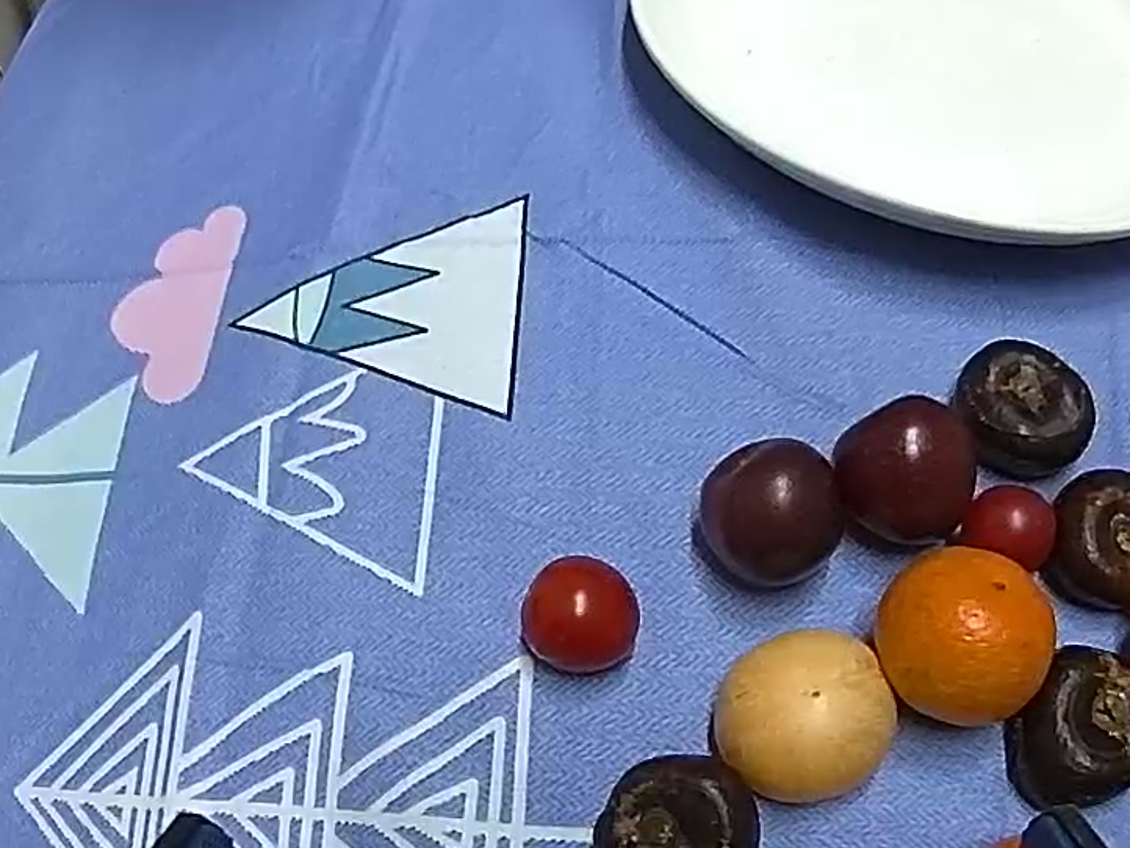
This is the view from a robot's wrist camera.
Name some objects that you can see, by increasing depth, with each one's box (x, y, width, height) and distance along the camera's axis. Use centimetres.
1. orange fruit: [873, 546, 183, 180]; 22.1 cm
2. pale yellow fruit: [714, 629, 184, 175]; 22.6 cm
3. red cherry tomato: [521, 555, 119, 119]; 24.5 cm
4. red cherry tomato: [953, 483, 103, 88]; 25.0 cm

